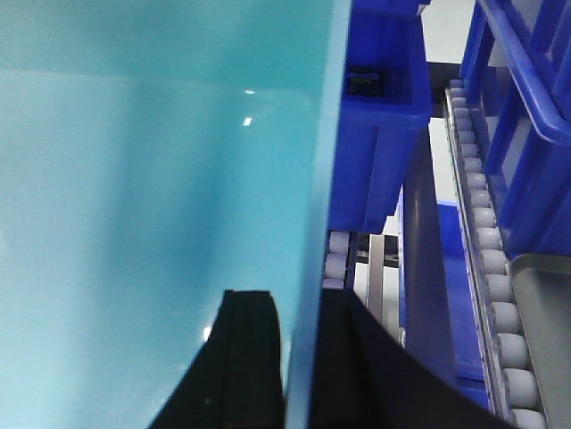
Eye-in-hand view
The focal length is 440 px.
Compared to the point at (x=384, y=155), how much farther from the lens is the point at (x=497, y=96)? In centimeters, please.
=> 20.6 cm
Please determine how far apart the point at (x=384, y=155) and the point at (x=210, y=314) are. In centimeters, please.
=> 26.5 cm
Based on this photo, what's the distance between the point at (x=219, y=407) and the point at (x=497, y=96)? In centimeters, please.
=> 65.6 cm
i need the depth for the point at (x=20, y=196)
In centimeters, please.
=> 21.0 cm
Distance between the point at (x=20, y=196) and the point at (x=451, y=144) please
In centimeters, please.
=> 64.1 cm
